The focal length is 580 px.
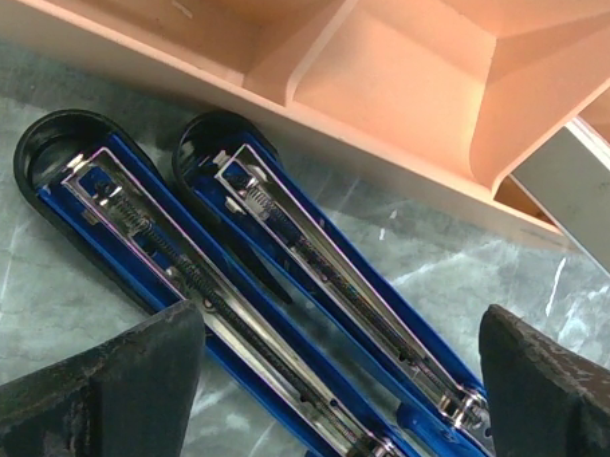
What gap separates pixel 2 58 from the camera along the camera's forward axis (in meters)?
0.155

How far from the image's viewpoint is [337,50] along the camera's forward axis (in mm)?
172

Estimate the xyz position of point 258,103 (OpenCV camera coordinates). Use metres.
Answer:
(-0.011, -0.030, 0.145)

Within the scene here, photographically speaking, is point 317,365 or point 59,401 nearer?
point 59,401

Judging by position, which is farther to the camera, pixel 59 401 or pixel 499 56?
pixel 499 56

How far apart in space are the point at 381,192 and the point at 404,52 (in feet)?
0.173

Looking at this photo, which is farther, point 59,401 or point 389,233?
point 389,233

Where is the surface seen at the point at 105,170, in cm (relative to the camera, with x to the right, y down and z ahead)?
(-5.1, -1.5, 15.4)

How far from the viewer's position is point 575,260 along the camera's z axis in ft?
0.913

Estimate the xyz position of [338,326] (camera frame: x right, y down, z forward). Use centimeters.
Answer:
(1.1, 3.2, 18.7)

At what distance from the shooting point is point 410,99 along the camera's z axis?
18.6cm

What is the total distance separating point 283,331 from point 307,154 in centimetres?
5.8

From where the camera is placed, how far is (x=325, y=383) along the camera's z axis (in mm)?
185

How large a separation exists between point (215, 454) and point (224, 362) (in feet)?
0.132

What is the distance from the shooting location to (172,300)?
16.6 centimetres

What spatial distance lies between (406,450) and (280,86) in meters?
0.133

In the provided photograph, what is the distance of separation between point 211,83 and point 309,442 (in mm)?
114

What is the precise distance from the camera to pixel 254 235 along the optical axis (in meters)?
0.176

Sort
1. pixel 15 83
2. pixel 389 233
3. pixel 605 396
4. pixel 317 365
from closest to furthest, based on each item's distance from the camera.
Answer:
1. pixel 605 396
2. pixel 15 83
3. pixel 317 365
4. pixel 389 233

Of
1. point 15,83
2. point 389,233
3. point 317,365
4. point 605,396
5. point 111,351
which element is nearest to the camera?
point 605,396

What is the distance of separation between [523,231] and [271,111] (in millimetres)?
139

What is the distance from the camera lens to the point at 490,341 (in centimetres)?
13.1

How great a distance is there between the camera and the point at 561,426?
8.4cm
